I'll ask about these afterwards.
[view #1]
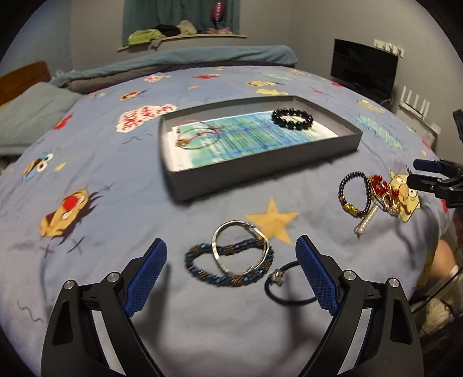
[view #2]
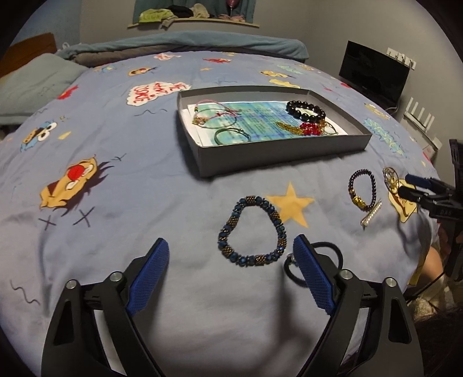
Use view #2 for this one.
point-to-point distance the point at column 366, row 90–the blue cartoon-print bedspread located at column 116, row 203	186.4 cm
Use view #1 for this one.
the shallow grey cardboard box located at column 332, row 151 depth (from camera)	21.4 cm
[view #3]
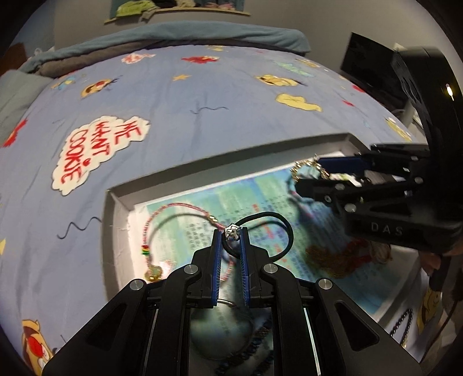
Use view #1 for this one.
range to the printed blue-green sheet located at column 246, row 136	26.8 cm
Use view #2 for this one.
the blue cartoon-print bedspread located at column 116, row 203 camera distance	13.5 cm
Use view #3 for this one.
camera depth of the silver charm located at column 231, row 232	12.9 cm
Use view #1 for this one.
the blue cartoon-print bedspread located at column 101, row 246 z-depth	12.5 cm
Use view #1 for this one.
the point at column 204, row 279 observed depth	12.4 cm
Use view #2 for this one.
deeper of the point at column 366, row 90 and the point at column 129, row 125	The point at column 366, row 90
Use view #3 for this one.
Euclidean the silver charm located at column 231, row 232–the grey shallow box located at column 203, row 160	6.2 cm
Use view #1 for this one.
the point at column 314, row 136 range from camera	27.1 cm
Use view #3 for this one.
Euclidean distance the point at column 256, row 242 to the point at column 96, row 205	15.4 cm
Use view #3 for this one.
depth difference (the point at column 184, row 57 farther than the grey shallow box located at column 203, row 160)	33.6 cm
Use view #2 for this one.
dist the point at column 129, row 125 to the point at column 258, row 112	21.5 cm
